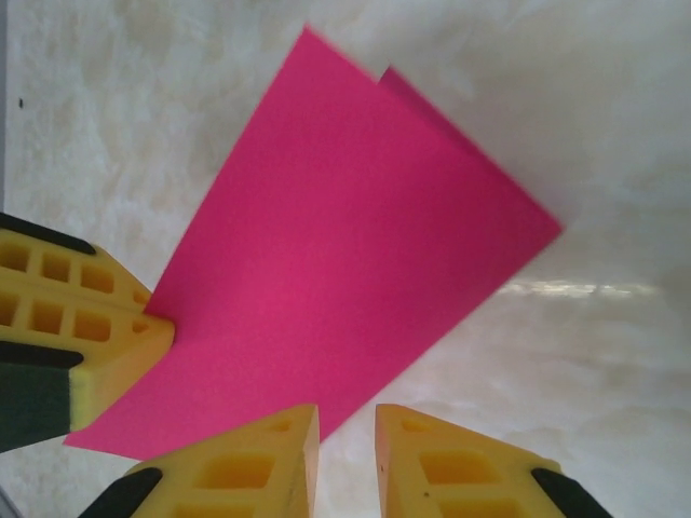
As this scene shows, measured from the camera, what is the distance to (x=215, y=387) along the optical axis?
15.9cm

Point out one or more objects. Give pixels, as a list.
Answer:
- folded pink paper (356, 259)

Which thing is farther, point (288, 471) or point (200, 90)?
point (200, 90)

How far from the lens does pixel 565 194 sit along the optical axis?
13.0cm

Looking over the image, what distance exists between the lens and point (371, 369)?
6.42 inches

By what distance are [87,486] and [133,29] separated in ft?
1.202

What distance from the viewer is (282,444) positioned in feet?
0.235

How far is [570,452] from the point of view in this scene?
12.8 cm

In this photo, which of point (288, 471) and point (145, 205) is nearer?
point (288, 471)

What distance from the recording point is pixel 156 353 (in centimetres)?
13.2

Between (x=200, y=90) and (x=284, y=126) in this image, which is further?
(x=200, y=90)

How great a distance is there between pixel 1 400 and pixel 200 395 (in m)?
0.072

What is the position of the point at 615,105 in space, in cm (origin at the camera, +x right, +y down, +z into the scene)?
(7.9, -4.6, 12.2)

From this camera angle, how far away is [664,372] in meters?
0.114

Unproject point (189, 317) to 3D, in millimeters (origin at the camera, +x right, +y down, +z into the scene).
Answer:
(-52, 18, 141)

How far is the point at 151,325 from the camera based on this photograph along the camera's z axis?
13.1 cm

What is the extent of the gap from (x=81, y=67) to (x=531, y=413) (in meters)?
0.435

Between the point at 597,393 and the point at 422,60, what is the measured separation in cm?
13.0
